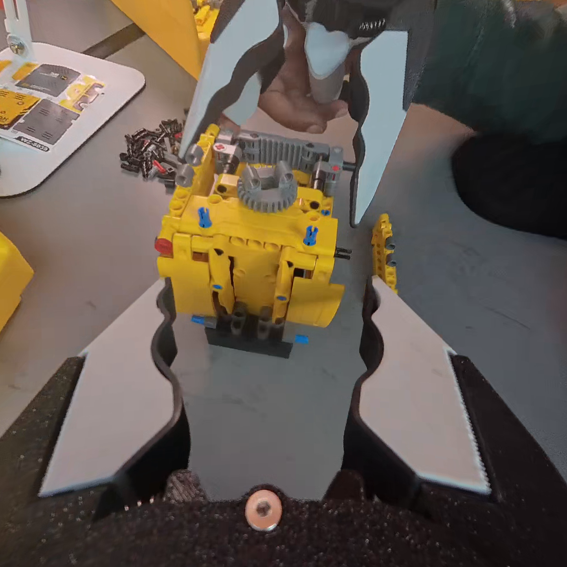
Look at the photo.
What depth does the camera see the tabletop located at 79,259 at?
A) 239 mm B) 127 mm
A
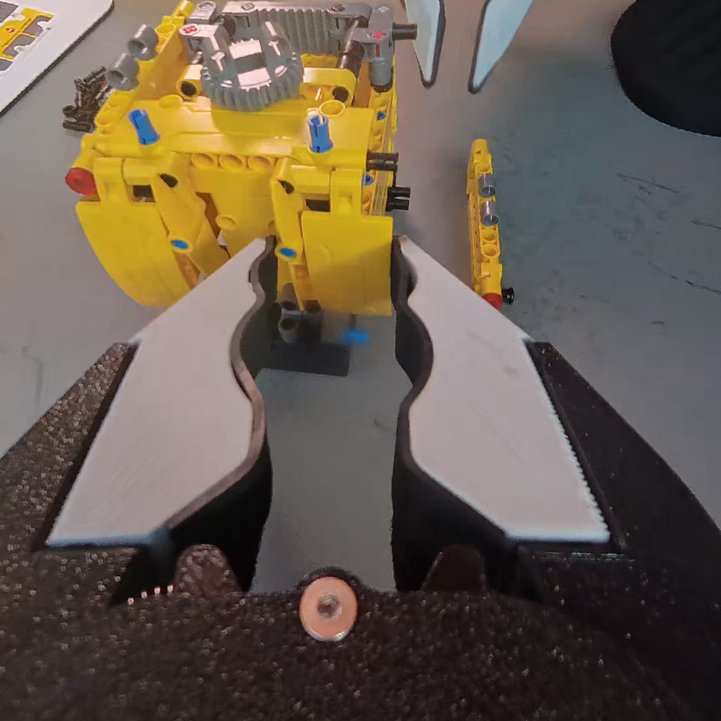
What depth does the camera see the point at 139,354 at?
A) 47 mm B) 176 mm C) 91 mm D) 341 mm
C
